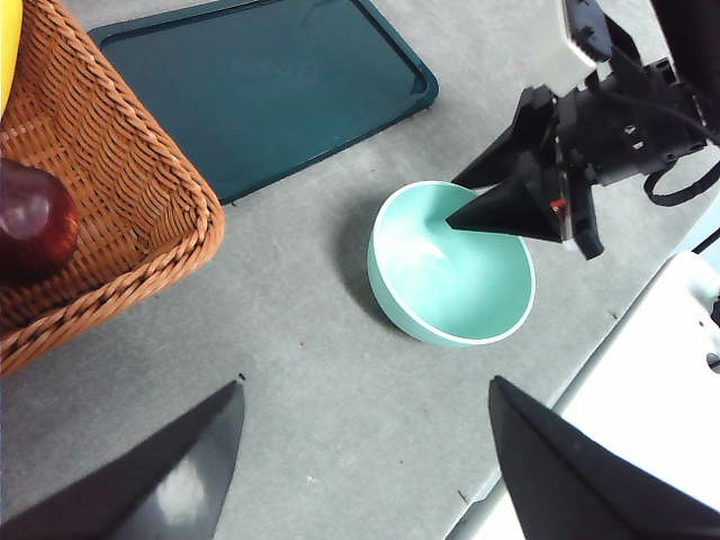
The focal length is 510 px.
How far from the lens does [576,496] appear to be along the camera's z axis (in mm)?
80

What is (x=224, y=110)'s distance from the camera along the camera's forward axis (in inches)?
15.24

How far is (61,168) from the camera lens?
316 mm

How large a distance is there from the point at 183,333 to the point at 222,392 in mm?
212

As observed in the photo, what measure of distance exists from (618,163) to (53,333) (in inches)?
12.41

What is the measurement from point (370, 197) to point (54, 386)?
0.811 ft

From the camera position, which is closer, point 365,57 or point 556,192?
point 556,192

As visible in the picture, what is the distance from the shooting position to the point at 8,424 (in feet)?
0.850

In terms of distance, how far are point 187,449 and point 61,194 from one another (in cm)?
21.9

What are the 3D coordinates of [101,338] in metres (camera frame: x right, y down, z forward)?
(-0.152, 0.038, 0.292)

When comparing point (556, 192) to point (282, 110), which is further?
point (282, 110)

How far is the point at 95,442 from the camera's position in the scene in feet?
0.885

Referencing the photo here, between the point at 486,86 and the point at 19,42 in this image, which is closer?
the point at 19,42

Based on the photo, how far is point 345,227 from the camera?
386 mm

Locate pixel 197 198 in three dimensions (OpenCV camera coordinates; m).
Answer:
(-0.094, -0.040, 0.281)

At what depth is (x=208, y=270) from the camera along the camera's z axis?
33.3cm

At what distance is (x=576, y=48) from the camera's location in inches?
10.02

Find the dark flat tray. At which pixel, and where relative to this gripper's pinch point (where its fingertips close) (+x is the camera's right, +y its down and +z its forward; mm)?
[260,91], offset (-87, -172, 285)
